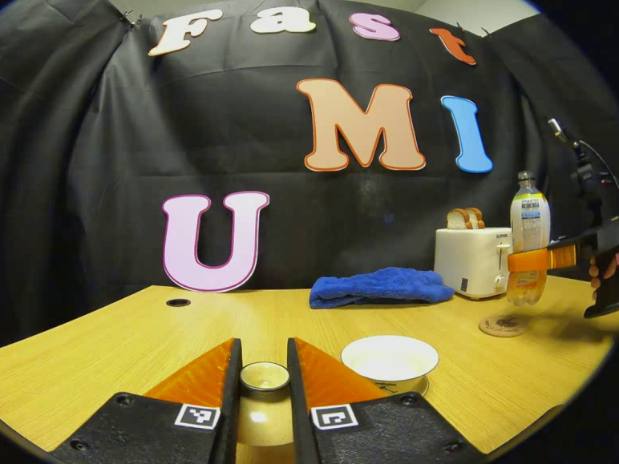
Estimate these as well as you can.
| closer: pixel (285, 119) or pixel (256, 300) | pixel (256, 300) |
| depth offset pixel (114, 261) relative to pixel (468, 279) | 7.3 centimetres |
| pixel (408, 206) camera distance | 69.0 centimetres |
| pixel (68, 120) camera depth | 40.9 centimetres |
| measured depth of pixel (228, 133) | 62.8 centimetres |
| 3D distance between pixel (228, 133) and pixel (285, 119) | 16.4 centimetres |
